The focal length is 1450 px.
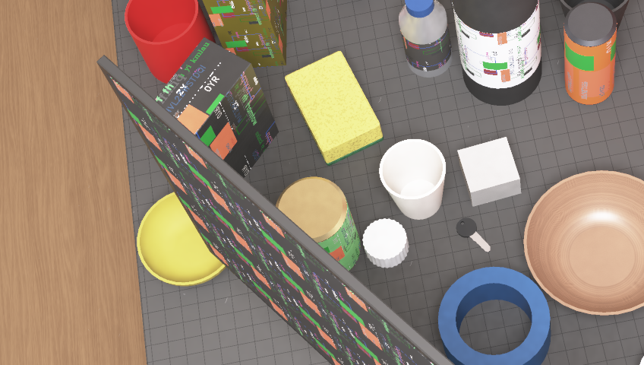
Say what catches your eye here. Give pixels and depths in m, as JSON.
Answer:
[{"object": "block", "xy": [489, 171], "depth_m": 1.531}, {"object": "can", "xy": [589, 52], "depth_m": 1.480}]

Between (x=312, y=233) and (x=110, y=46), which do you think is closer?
(x=312, y=233)

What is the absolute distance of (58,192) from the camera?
8.766ft

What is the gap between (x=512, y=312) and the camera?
4.919 ft

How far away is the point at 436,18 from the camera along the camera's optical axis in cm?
154.8

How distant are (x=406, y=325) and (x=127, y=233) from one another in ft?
5.571

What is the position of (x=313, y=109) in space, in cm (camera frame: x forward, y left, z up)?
(159.5, 1.0, 8.0)

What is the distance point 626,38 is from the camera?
1.613 m

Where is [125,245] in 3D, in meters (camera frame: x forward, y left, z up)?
(2.604, 0.352, -0.114)

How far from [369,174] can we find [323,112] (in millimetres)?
84

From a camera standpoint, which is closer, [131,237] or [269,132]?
[269,132]

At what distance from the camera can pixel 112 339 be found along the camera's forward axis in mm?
2531

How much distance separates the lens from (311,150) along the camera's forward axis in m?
1.616

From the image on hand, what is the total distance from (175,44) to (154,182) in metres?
0.157

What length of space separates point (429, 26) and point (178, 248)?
1.189ft

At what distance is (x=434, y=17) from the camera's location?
60.87 inches

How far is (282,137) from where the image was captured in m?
1.630

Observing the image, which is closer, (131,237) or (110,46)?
(131,237)
